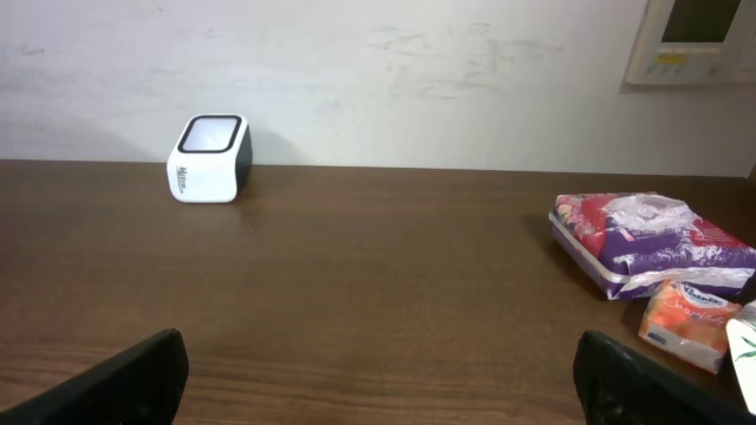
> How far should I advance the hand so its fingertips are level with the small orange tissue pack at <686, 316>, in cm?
~17.4 centimetres
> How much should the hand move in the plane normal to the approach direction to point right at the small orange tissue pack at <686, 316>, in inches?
right 9.9 inches, down 5.3 inches
